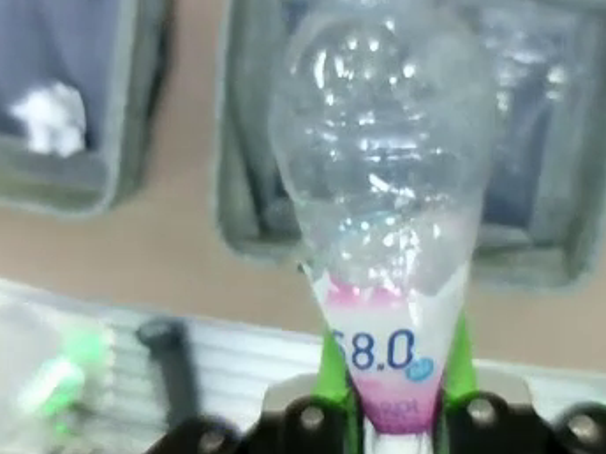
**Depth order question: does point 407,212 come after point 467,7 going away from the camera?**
No

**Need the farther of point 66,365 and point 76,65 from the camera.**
point 66,365

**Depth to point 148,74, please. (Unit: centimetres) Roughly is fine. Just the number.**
47

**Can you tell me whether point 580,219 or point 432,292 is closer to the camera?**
point 432,292

